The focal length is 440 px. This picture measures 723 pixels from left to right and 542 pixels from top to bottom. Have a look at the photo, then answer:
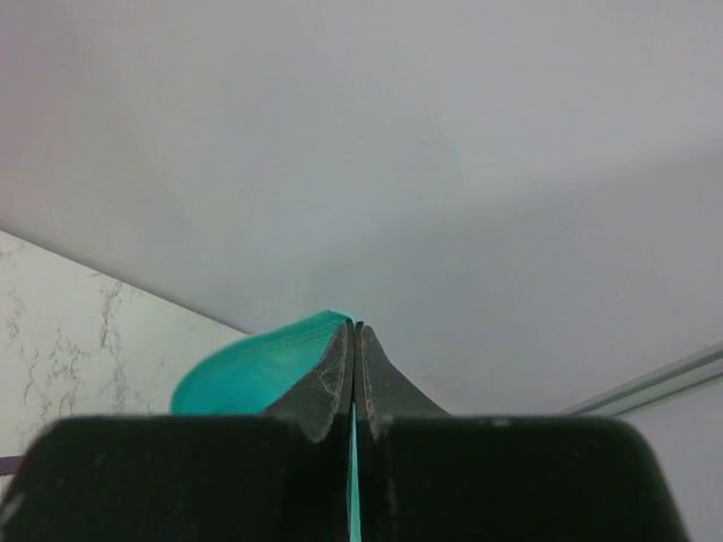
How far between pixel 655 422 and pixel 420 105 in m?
0.500

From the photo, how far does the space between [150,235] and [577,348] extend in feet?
1.851

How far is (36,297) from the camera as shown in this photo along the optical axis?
1.843 feet

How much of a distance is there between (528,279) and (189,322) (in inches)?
18.28

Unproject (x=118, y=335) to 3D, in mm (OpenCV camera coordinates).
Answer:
(-320, 85, 581)

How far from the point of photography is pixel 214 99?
1.337 feet

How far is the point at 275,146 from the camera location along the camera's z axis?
1.418 feet

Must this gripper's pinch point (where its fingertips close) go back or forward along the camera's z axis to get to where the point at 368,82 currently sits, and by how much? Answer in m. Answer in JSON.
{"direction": "forward", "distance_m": 0.223}

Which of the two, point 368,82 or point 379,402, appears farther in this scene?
point 368,82

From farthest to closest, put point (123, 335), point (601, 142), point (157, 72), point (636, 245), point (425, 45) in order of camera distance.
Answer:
point (123, 335) > point (636, 245) > point (157, 72) > point (601, 142) > point (425, 45)

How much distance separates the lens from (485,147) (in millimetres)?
394

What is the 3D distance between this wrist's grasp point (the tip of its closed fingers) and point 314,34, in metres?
0.295

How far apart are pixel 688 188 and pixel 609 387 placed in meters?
0.332

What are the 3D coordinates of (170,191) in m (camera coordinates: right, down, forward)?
(-0.215, -0.092, 0.499)

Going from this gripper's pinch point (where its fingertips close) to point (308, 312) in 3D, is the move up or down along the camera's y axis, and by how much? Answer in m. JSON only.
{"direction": "down", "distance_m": 0.035}

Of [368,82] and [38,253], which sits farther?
[38,253]

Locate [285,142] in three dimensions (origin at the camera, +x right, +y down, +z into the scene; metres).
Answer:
(-0.072, -0.125, 0.428)

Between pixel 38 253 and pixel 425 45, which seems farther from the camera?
pixel 38 253

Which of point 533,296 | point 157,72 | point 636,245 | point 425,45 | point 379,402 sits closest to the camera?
point 379,402

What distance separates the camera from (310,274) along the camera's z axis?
558 mm

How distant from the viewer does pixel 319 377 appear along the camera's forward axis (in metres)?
0.096

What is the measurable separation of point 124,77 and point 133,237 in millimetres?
222

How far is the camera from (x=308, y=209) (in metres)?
0.483

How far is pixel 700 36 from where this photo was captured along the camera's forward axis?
1.005 ft

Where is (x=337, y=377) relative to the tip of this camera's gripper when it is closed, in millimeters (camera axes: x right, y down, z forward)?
(-3, 2, -53)

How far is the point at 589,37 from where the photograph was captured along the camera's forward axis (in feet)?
1.046

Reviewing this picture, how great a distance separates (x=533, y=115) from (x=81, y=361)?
0.575 m
